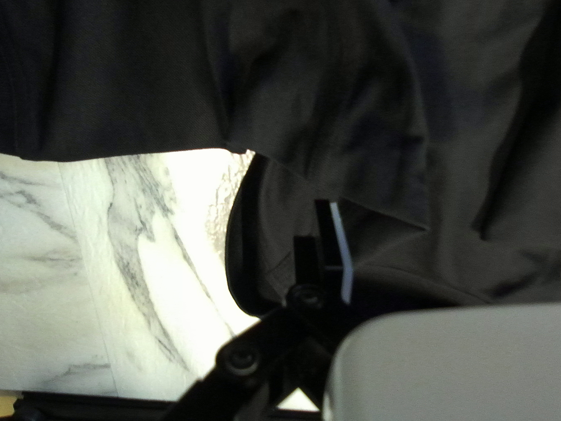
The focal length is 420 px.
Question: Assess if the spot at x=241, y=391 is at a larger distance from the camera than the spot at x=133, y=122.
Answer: No.

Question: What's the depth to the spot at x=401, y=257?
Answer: Approximately 24.5 centimetres.

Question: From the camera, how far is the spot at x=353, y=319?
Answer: Approximately 9.2 centimetres.

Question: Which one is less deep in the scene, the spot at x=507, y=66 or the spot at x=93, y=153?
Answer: The spot at x=507, y=66.

